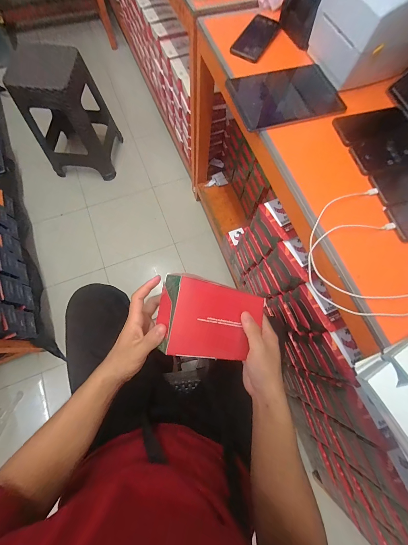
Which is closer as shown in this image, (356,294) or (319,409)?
(356,294)

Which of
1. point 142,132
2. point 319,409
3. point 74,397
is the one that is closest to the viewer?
point 74,397

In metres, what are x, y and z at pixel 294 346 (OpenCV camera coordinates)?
(0.280, 0.227, 0.703)

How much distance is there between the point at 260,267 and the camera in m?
0.745

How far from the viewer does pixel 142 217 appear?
52.93 inches

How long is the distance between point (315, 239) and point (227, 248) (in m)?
0.609

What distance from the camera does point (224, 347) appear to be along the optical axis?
358mm

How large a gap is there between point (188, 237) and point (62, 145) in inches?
39.21

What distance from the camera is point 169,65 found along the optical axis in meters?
0.998

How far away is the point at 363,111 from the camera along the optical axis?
53.7 cm

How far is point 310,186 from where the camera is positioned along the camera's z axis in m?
0.564

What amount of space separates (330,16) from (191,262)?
963 mm

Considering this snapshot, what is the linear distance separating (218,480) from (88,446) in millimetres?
210

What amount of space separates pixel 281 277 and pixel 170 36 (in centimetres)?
113.6

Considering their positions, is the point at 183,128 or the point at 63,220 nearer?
the point at 183,128

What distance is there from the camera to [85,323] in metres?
0.560

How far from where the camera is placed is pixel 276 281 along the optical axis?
673 mm

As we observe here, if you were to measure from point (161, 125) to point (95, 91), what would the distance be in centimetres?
52.7

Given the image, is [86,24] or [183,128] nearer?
[183,128]

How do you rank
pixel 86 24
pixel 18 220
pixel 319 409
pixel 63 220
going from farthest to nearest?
pixel 86 24 > pixel 63 220 > pixel 18 220 > pixel 319 409

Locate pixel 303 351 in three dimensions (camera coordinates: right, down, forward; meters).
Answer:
(0.287, 0.226, 0.657)

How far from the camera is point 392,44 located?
0.480 meters

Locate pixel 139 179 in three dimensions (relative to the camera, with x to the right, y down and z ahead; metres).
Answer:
(-0.390, -0.566, 1.387)
